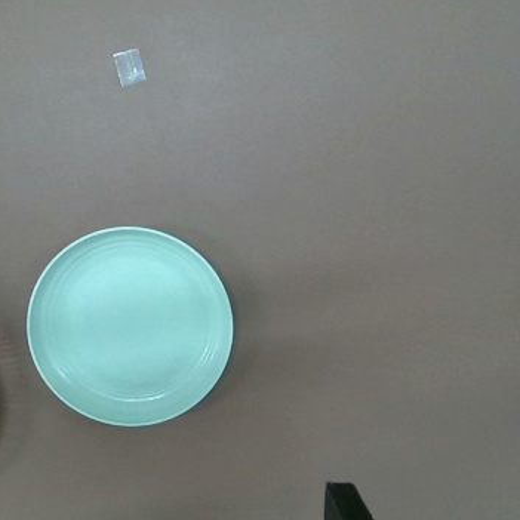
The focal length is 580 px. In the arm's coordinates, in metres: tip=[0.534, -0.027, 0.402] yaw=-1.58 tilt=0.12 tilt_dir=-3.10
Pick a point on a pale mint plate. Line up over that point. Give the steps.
Pale mint plate: at (131, 323)
Going straight down, the gripper lands at: (179, 256)
Gap right in the image ≈ -0.049 m
Gap up in the image ≈ -0.067 m
Image right, in the arm's axes = (cos(yaw), sin(yaw)) = (cos(-1.58), sin(-1.58)) = (-0.009, -1.000)
Image up, in the arm's axes = (-sin(yaw), cos(yaw)) = (1.000, -0.009)
Move = gap right × image right + gap up × image up = -0.049 × (-0.009, -1.000) + (-0.067) × (1.000, -0.009) = (-0.067, 0.050) m
New position = tip + move = (0.534, -0.027) + (-0.067, 0.050) = (0.467, 0.023) m
Length of the move = √((-0.067)² + 0.050²) = 0.084 m
Lined up before moving (within 0.02 m)? 0.084 ≥ 0.02, so no
